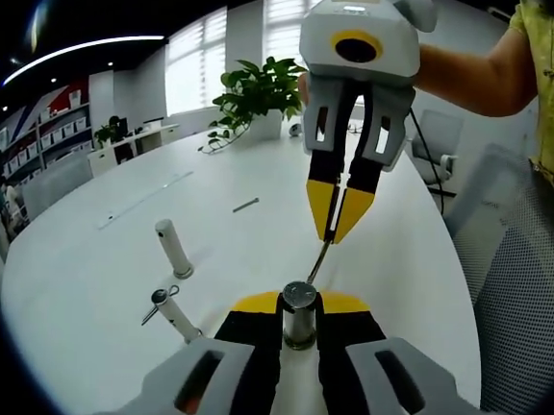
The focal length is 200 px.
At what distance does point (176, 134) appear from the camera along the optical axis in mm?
2821

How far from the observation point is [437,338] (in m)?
0.10

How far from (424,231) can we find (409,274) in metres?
0.10

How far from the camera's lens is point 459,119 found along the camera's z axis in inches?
40.27

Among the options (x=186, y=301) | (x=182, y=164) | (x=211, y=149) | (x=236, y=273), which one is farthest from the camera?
(x=211, y=149)

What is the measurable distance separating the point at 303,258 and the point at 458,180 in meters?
2.46

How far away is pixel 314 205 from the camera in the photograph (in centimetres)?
14.6

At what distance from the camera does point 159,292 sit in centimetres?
10.8

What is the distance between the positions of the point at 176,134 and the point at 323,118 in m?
3.35

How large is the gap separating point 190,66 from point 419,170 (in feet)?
12.04

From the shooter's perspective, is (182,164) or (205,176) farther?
(182,164)

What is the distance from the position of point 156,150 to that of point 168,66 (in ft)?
11.44

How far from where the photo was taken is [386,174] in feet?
1.38

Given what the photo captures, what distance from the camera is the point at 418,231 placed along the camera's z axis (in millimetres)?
231

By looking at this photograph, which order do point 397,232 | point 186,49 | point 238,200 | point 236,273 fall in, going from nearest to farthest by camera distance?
point 236,273, point 397,232, point 238,200, point 186,49

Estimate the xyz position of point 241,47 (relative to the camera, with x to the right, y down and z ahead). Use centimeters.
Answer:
(-54.2, -217.5, 211.3)

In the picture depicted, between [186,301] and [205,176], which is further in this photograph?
[205,176]

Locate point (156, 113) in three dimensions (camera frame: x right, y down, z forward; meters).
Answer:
(-2.655, -1.975, 3.474)

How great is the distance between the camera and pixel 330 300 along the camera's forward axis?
0.311 feet

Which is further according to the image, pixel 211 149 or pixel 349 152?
pixel 211 149

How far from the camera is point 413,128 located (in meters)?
1.69

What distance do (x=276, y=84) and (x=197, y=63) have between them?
10.006 feet

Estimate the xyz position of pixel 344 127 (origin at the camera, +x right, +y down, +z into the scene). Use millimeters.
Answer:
(50, -61, 138)
